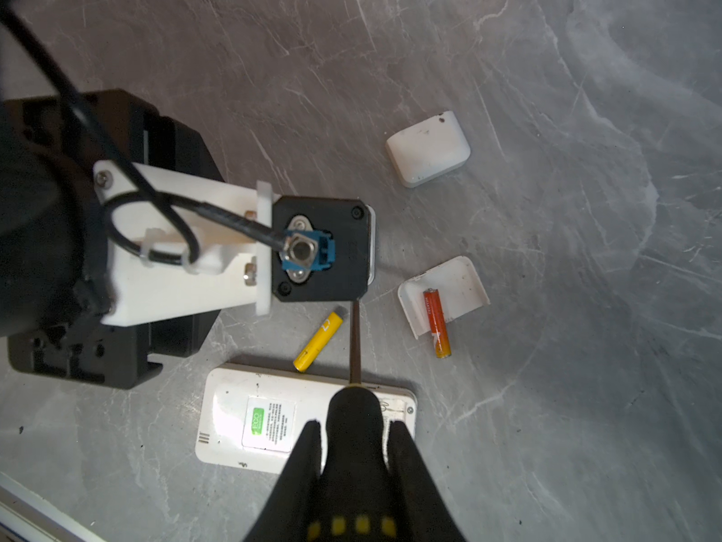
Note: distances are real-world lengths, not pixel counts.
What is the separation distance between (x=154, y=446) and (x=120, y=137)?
195 millimetres

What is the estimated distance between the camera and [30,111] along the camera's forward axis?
0.370ft

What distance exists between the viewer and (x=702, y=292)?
8.62 inches

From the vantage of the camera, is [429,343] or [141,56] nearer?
[429,343]

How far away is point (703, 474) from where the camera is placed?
207 millimetres

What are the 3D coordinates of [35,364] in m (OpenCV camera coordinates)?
(-0.131, 0.035, 0.120)

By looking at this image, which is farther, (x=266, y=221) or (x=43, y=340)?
(x=43, y=340)

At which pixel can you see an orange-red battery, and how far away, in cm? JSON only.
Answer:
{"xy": [437, 324], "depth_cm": 20.6}

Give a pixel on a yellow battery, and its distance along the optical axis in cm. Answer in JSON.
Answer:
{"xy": [320, 340], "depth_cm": 20.6}

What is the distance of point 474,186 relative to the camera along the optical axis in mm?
226

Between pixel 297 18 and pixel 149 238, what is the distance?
23.7 cm

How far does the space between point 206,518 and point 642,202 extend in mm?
368

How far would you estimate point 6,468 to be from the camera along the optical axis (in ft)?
0.676

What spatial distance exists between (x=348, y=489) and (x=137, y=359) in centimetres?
9.4

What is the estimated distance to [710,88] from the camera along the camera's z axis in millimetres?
235

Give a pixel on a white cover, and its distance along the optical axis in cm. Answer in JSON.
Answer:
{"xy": [456, 286], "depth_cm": 21.5}

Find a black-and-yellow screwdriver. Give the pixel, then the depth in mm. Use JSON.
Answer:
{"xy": [351, 408], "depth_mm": 89}

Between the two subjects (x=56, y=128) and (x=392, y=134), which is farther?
(x=392, y=134)

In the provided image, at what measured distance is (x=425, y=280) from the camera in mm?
215

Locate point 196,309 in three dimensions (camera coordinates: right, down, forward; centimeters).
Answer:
(-5.6, 1.2, 10.2)

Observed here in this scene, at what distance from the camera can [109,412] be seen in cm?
21.0
